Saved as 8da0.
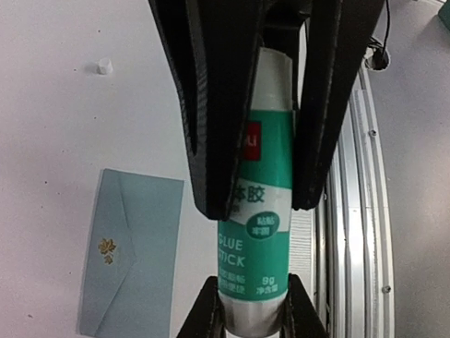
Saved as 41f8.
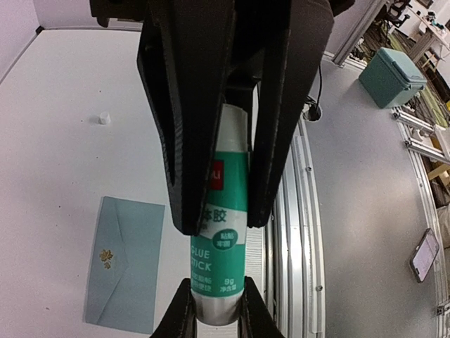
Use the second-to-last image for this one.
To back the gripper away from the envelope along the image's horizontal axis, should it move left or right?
right
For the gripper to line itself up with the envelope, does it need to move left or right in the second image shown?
left
